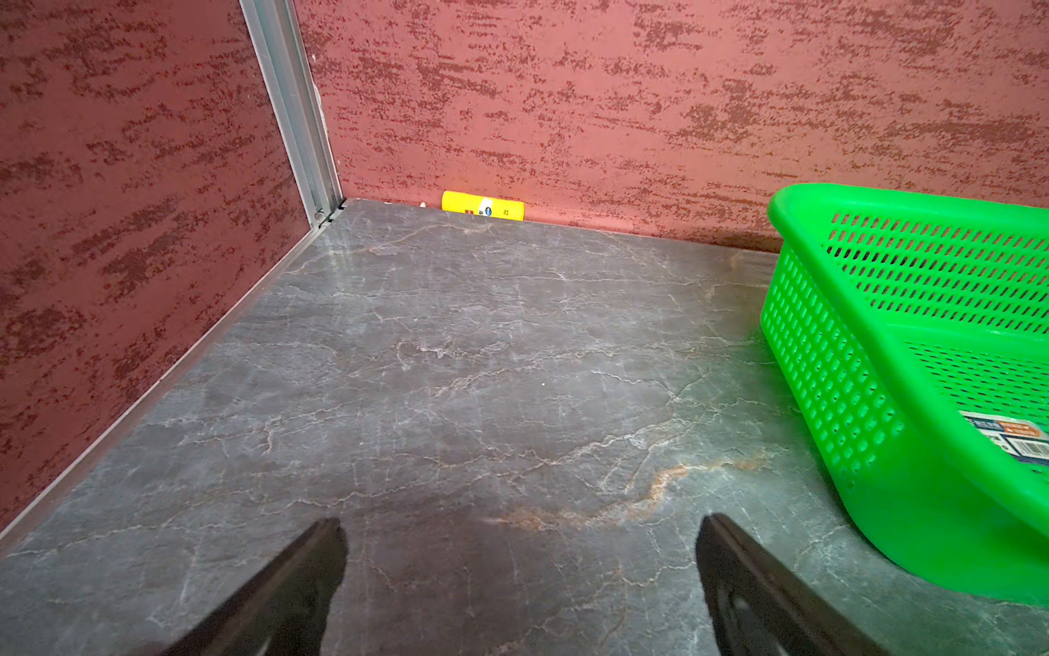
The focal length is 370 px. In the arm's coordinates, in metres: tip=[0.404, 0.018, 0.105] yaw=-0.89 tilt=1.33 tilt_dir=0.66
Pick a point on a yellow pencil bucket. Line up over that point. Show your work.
Yellow pencil bucket: at (464, 203)
Spot straight below the gripper: (503, 632)
Offset right in the image ≈ -0.059 m
Offset up in the image ≈ 0.375 m
Image right, in the arm's axes = (cos(yaw), sin(yaw)) = (cos(-0.89), sin(-0.89)) = (0.629, -0.777)
Image up, in the arm's axes = (-sin(yaw), cos(yaw)) = (0.777, 0.629)
Move = offset right × image right + offset up × image up = -0.059 × (0.629, -0.777) + 0.375 × (0.777, 0.629) = (0.254, 0.282) m
Goal = tip + move = (0.404, 0.018) + (0.254, 0.282) = (0.658, 0.300) m
Distance to move = √(0.254² + 0.282²) = 0.380 m
Lined up already (within 0.02 m)? 0.380 ≥ 0.02, so no
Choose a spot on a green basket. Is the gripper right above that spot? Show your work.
Green basket: at (905, 315)
Spot straight below the gripper: (503, 632)
Offset right in the image ≈ 0.332 m
Offset up in the image ≈ 0.201 m
Image right, in the arm's axes = (cos(yaw), sin(yaw)) = (cos(-0.89), sin(-0.89)) = (0.629, -0.777)
Image up, in the arm's axes = (-sin(yaw), cos(yaw)) = (0.777, 0.629)
Move = offset right × image right + offset up × image up = 0.332 × (0.629, -0.777) + 0.201 × (0.777, 0.629) = (0.365, -0.132) m
Goal = tip + move = (0.404, 0.018) + (0.365, -0.132) = (0.769, -0.114) m
Distance to move = √(0.365² + (-0.132)²) = 0.388 m
Lined up (within 0.02 m)? 0.388 ≥ 0.02, so no
